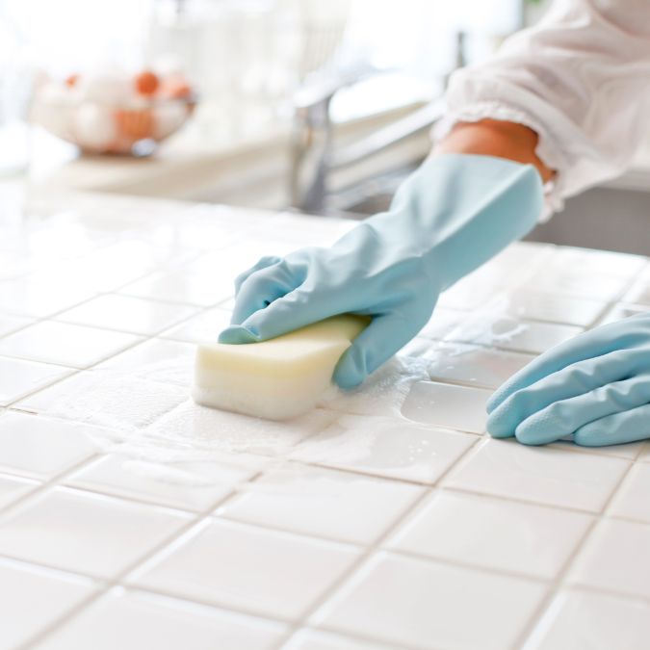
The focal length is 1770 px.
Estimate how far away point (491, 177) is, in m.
1.284
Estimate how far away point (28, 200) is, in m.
1.605
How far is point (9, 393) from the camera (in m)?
1.105
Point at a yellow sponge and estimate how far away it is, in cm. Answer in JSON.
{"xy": [274, 370], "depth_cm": 107.4}
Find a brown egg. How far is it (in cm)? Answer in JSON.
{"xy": [135, 123], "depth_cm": 193.7}
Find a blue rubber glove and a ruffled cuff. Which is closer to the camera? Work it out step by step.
Blue rubber glove: at (392, 258), depth: about 118.8 cm
Ruffled cuff: at (517, 118), depth: about 131.6 cm
Depths: 118.8 < 131.6
Answer: blue rubber glove
